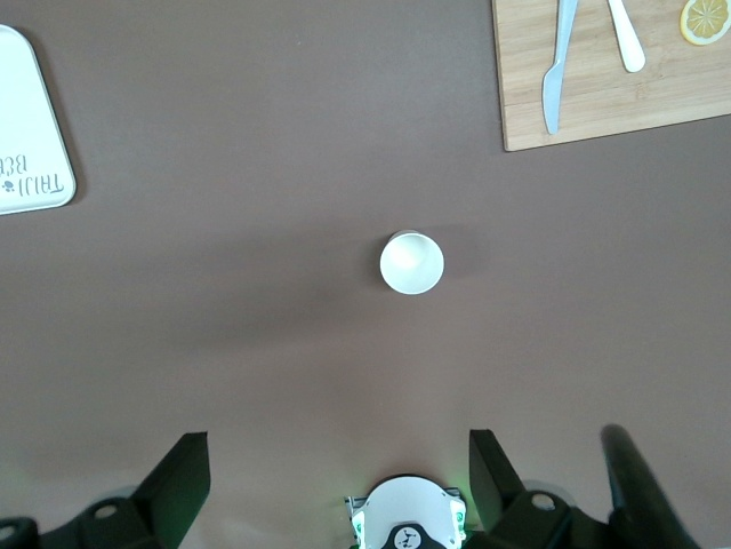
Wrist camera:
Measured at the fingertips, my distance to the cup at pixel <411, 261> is 41.0 centimeters.
